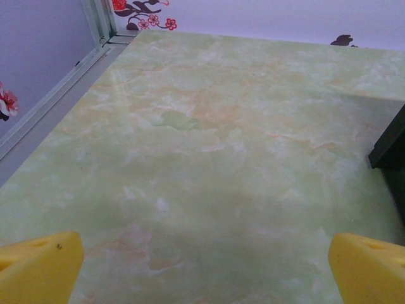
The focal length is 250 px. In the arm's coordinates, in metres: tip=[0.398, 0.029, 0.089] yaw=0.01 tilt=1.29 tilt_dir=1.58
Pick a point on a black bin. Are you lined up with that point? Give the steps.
Black bin: at (389, 142)
Going straight down, the gripper lands at: (203, 288)
Gap right in the image ~ 0.140 m
Gap up in the image ~ 0.094 m
Image right, in the arm's axes = (cos(yaw), sin(yaw)) = (cos(0.01), sin(0.01)) = (1.000, 0.010)
Image up, in the arm's axes = (-sin(yaw), cos(yaw)) = (-0.010, 1.000)
Move = gap right * image right + gap up * image up = 0.140 * (1.000, 0.010) + 0.094 * (-0.010, 1.000) = (0.139, 0.095) m
New position = tip + move = (0.398, 0.029) + (0.139, 0.095) = (0.537, 0.124) m
Length of the move = sqrt(0.139**2 + 0.095**2) = 0.168 m
Lined up (within 0.02 m)? 0.168 >= 0.02, so no
